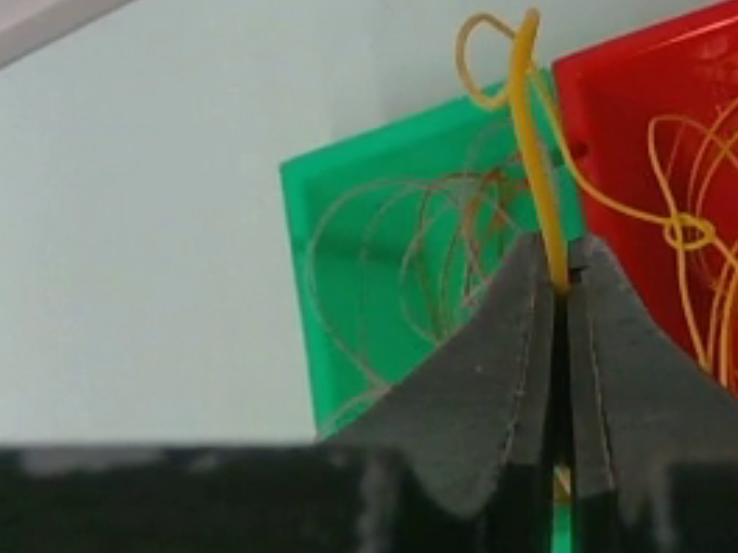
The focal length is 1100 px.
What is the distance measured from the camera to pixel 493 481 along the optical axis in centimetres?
7.2

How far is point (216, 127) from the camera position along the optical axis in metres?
0.579

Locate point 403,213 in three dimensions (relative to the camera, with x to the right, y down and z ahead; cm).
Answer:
(1.5, -2.6, 45.5)

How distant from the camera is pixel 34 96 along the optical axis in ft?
2.161

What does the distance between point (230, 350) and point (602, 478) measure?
0.491 m

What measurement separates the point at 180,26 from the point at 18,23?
130 mm

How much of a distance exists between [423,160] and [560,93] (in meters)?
0.068

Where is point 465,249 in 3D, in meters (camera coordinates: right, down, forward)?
(0.041, -0.011, 0.460)

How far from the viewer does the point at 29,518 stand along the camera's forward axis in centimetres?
3.7

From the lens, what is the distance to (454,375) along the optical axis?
0.316ft

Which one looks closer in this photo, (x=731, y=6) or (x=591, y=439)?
(x=591, y=439)

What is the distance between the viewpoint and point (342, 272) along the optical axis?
44.2cm

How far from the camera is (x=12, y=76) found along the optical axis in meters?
0.672

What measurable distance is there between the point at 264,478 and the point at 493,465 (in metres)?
0.042

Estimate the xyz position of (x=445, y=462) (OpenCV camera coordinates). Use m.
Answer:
(0.006, 0.013, 0.078)

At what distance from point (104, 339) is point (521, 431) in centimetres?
54.0

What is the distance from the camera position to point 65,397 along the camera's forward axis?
613 mm

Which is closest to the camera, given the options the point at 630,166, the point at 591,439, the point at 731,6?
the point at 591,439

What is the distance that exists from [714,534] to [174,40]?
1.960 ft

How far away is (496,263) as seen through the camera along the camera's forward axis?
0.455 metres

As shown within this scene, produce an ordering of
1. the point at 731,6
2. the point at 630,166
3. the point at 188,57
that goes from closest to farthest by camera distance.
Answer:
1. the point at 731,6
2. the point at 630,166
3. the point at 188,57

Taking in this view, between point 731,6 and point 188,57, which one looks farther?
point 188,57

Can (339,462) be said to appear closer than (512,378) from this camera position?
Yes
